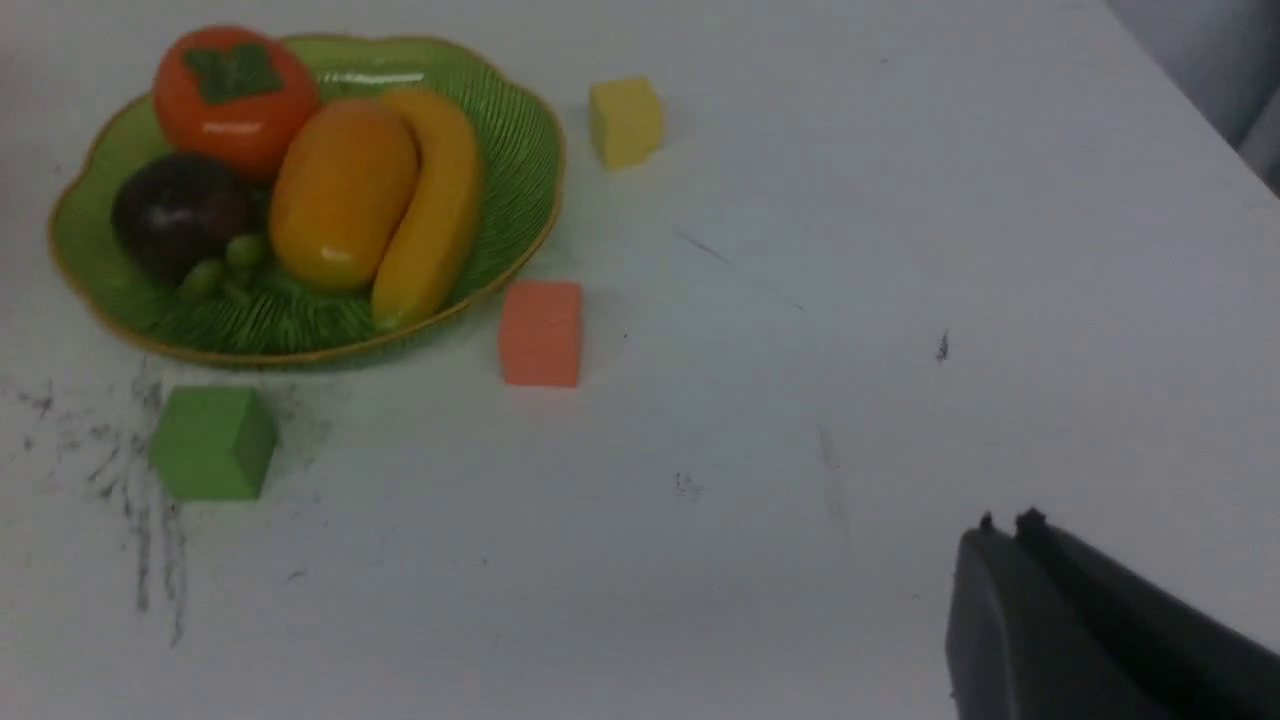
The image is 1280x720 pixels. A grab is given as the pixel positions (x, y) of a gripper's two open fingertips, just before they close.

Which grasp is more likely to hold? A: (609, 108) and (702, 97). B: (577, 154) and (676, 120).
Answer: B

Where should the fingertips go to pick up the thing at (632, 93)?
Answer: [[577, 146], [672, 127]]

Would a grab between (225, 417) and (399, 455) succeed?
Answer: No

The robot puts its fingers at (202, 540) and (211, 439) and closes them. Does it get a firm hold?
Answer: No

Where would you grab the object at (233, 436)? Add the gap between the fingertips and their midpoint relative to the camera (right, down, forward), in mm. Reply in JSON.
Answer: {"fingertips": [[134, 432], [303, 495]], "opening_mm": 88, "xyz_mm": [-188, 37, 388]}

